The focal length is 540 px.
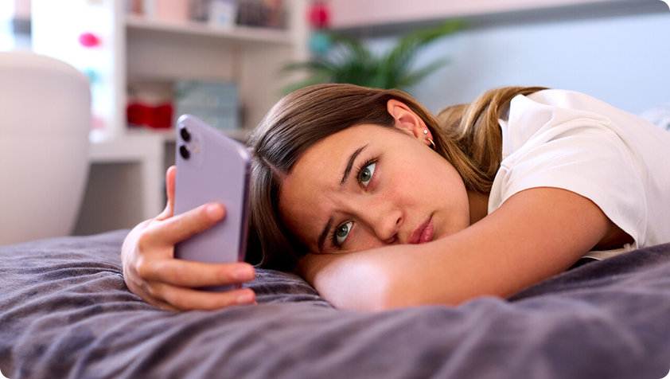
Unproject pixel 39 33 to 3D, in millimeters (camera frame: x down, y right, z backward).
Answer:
(-684, -1300, -2365)

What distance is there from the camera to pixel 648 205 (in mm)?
784

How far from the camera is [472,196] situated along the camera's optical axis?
913 millimetres

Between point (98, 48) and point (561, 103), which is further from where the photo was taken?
point (98, 48)

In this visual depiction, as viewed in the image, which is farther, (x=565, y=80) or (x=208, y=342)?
(x=565, y=80)

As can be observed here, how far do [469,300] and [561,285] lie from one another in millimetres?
131

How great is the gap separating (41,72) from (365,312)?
114 centimetres

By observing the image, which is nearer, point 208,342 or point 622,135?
point 208,342

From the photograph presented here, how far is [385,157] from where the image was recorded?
2.66 ft

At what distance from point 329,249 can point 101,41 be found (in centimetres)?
193

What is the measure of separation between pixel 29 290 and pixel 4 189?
2.41 ft

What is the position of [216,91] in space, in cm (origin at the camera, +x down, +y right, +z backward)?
(-51, -62, -279)

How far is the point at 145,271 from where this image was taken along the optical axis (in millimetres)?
601

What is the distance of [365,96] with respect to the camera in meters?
0.93

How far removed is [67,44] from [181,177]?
6.86 feet

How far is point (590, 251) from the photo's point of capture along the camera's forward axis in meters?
0.82

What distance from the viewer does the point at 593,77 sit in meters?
2.12

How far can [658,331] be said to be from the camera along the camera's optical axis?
0.43 m

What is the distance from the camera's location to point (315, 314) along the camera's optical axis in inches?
20.8

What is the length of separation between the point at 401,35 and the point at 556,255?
2.26m

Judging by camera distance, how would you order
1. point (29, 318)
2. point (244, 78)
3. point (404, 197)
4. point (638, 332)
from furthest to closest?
point (244, 78), point (404, 197), point (29, 318), point (638, 332)

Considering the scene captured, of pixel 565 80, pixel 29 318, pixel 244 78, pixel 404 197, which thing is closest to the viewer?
pixel 29 318

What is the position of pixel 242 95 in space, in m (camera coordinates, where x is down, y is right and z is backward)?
(-0.54, -0.54, -3.12)
